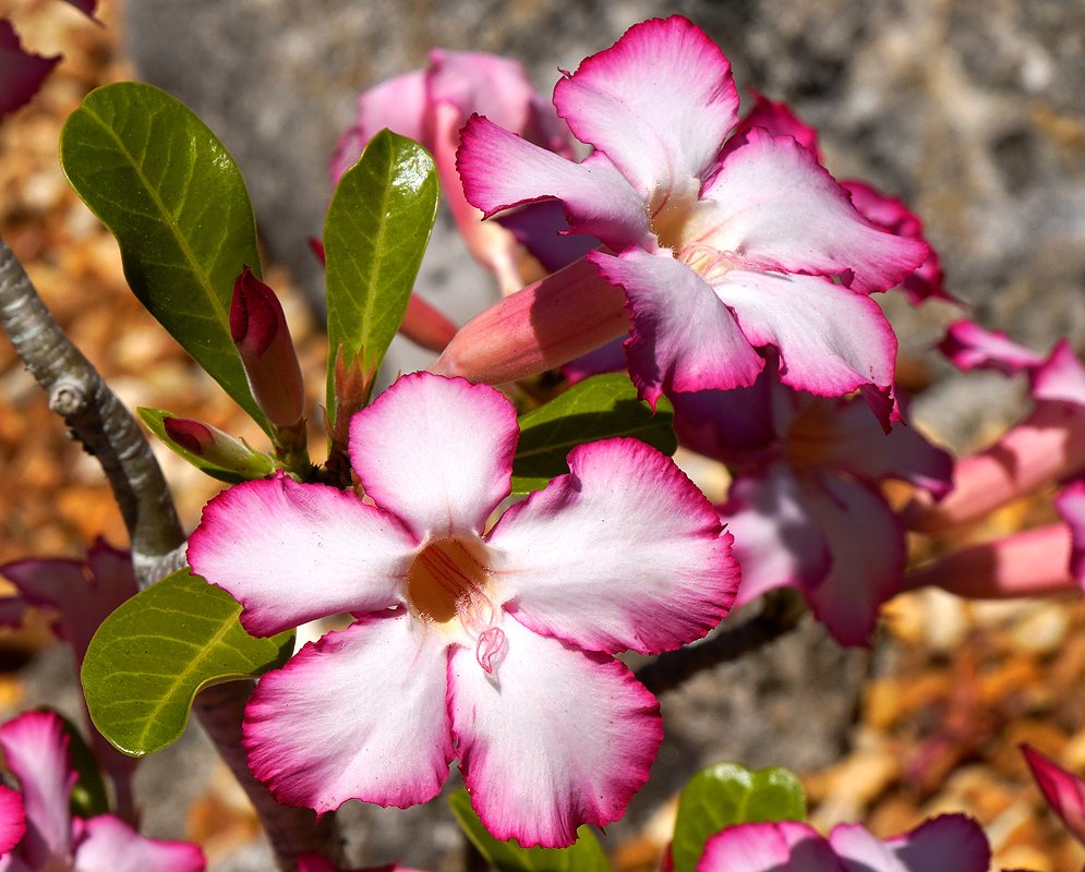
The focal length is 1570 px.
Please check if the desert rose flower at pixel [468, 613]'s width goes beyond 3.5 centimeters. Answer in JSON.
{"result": true}

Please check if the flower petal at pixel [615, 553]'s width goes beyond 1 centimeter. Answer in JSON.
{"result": true}

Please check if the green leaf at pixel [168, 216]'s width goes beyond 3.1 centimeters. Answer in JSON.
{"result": false}

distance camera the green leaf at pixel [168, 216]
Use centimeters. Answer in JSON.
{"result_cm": 21.9}

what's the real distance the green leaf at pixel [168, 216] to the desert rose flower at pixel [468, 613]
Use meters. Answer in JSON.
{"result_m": 0.069}

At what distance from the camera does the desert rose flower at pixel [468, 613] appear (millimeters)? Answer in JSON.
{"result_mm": 209}

